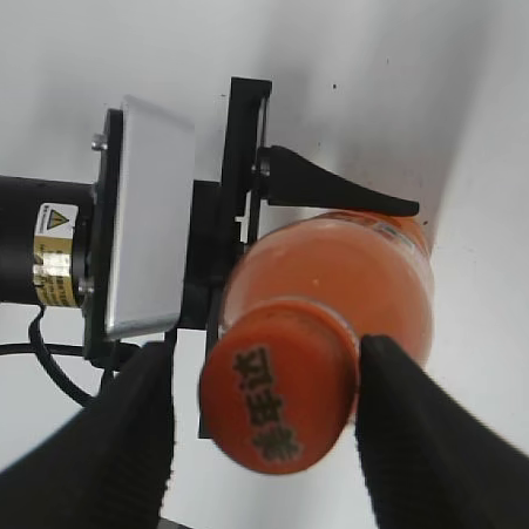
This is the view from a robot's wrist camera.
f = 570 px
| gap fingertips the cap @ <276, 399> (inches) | 0.7 |
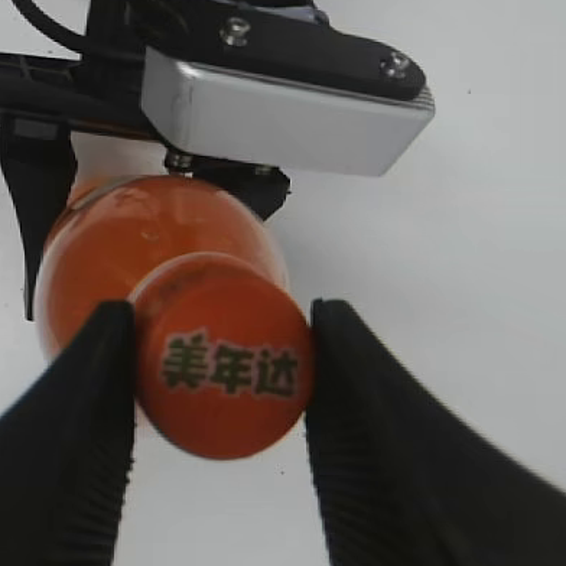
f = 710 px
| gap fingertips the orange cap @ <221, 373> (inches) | 0.7 |
